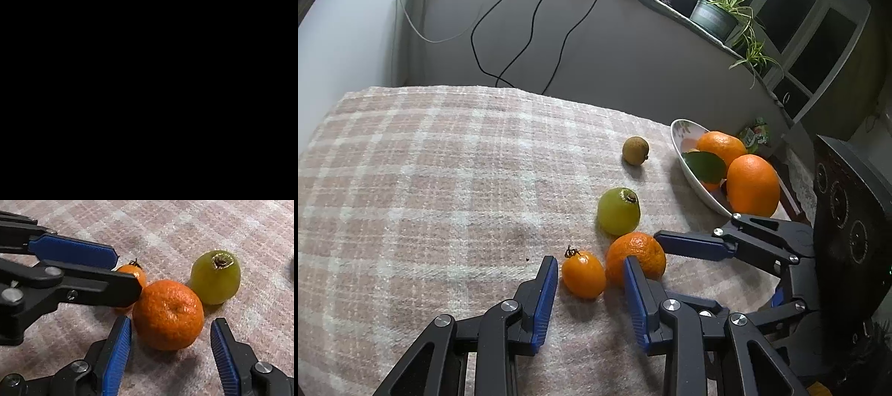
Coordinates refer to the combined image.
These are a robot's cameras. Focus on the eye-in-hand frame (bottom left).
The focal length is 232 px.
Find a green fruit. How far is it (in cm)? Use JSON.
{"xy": [216, 277], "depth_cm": 13.2}
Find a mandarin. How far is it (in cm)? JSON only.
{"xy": [168, 315], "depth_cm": 11.0}
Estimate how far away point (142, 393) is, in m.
0.115
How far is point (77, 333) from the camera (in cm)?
13.7
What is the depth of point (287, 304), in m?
0.145
